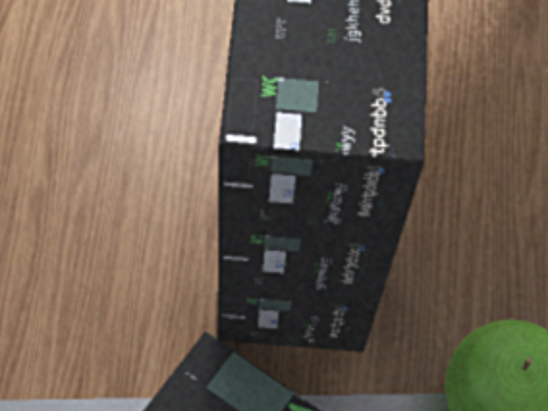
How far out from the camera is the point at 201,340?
1.970 ft

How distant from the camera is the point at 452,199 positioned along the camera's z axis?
656 millimetres

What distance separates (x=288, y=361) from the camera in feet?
2.026

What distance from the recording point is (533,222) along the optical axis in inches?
25.70

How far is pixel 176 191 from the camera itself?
25.67 inches

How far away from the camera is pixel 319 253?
515 mm
